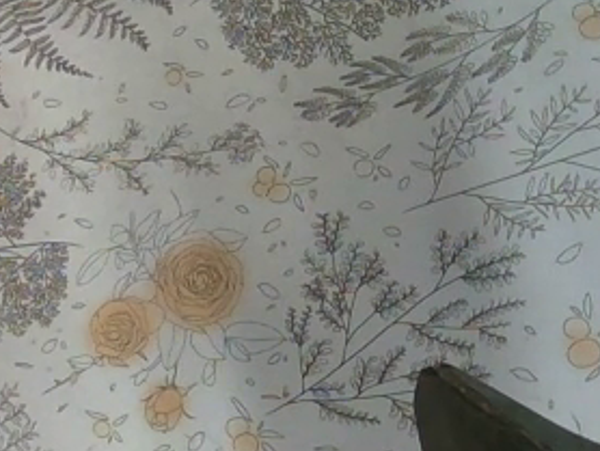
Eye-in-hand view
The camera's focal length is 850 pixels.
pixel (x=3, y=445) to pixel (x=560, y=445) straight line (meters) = 0.31
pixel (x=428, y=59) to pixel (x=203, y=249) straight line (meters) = 0.12
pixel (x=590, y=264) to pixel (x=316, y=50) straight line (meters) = 0.14
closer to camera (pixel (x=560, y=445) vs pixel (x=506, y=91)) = pixel (x=560, y=445)
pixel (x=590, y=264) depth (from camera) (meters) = 0.34
